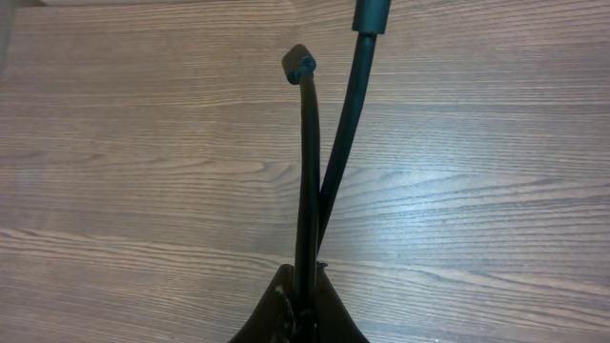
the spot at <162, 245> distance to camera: 44 centimeters
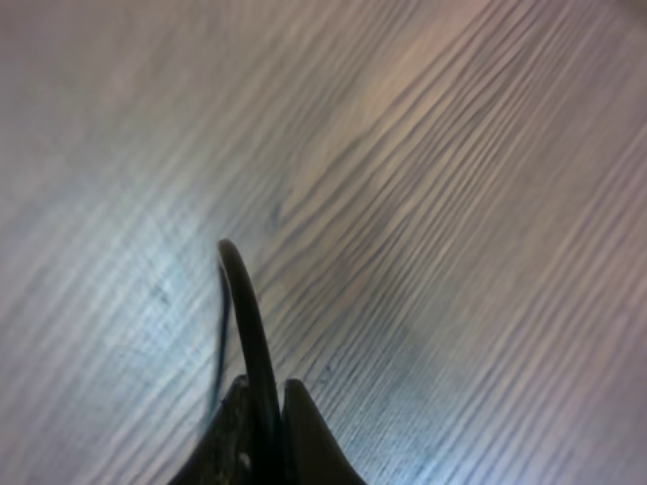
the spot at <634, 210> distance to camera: 31 centimeters
